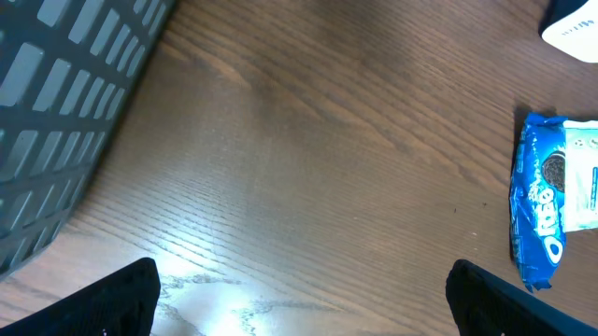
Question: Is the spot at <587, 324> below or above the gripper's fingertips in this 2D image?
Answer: In the 2D image, the spot at <587, 324> is below the gripper's fingertips.

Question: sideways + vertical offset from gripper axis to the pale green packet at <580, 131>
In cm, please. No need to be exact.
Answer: In the tool frame, pointing the fingers straight at the pale green packet at <580, 131> calls for a shift of 32 cm right and 4 cm down.

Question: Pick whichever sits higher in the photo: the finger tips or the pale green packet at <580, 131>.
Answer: The pale green packet at <580, 131> is higher in the photo.

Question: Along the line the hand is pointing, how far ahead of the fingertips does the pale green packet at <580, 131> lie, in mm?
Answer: Something like 257 mm.

